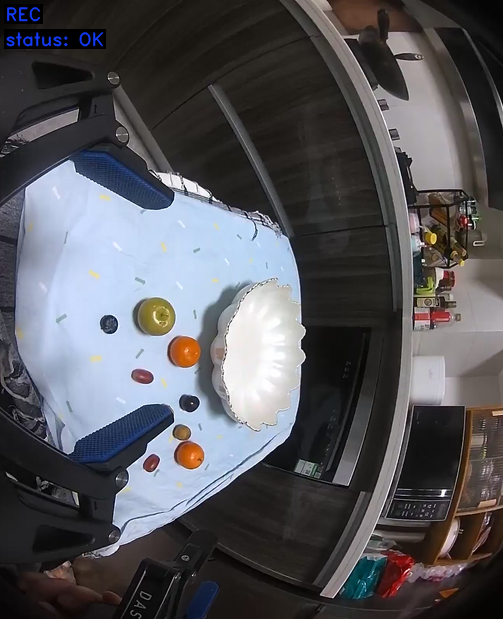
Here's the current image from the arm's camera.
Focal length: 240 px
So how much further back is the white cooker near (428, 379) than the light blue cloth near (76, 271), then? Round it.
Approximately 48 cm
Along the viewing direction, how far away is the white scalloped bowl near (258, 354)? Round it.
Approximately 49 cm
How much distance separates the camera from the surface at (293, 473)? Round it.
Approximately 54 cm
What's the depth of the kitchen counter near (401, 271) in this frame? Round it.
Approximately 63 cm
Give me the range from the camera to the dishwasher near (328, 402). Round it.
Approximately 68 cm
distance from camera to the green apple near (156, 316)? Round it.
Approximately 27 cm
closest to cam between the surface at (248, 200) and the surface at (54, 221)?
The surface at (54, 221)
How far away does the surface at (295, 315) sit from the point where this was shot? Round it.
Approximately 52 cm
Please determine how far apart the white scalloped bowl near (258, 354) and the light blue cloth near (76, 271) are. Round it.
Approximately 38 cm
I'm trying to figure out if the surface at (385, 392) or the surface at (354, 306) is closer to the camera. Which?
The surface at (385, 392)
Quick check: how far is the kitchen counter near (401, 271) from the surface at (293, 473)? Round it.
Approximately 70 cm
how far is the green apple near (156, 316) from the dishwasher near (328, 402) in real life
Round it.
Approximately 64 cm
